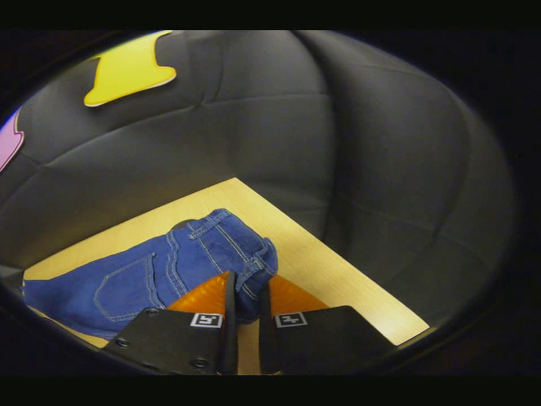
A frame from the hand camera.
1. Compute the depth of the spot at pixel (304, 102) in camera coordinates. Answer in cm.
Its depth is about 29.5 cm.
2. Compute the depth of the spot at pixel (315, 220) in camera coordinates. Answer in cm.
Its depth is about 39.0 cm.
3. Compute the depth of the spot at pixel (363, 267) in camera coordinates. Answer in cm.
Its depth is about 33.5 cm.
